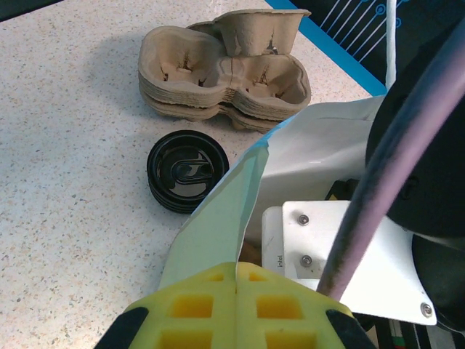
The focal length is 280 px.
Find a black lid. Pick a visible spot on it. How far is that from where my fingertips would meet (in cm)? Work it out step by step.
Where the fingertips would meet: at (236, 278), depth ≈ 9.3 cm
Black lid: at (187, 163), depth ≈ 33.0 cm
Ahead = object depth - fingertip depth = 33.0 - 9.3 = 23.7 cm
Right of the fingertips ≈ -5.3 cm
Down from the fingertips ≈ -4.7 cm
Distance = sqrt(ahead^2 + right^2 + down^2) = sqrt(23.7^2 + (-5.3)^2 + (-4.7)^2) = 24.7 cm
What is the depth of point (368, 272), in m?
0.128
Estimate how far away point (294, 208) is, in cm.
14.3
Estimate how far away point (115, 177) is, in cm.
33.8
